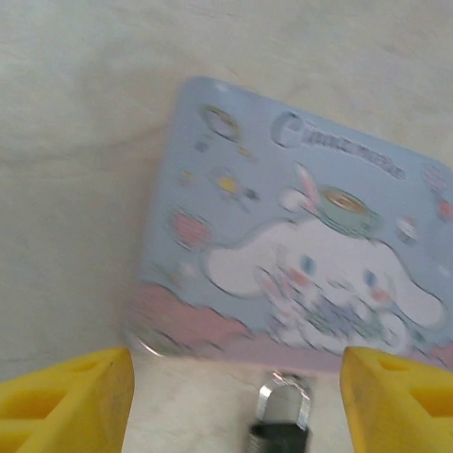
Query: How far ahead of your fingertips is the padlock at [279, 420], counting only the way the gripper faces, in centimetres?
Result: 7.5
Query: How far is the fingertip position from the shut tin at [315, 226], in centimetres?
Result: 9.6
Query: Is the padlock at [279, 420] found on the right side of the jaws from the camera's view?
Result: Yes
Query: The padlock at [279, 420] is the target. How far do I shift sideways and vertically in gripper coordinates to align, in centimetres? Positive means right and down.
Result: (2.6, 12.2)
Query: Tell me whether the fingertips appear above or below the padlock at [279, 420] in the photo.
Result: Above
